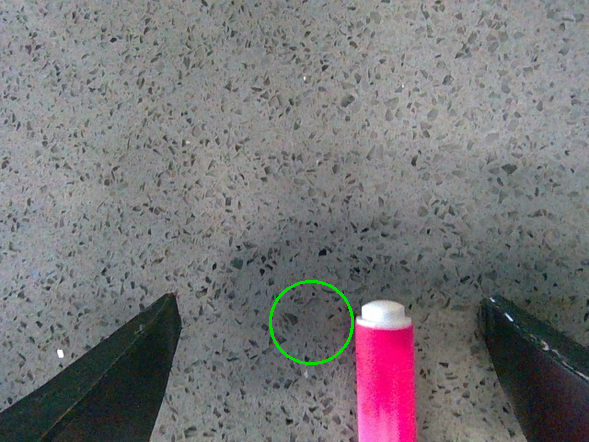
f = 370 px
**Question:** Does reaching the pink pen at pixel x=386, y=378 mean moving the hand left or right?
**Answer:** Right.

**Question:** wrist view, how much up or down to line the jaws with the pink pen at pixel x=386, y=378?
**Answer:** 0.6 centimeters down.

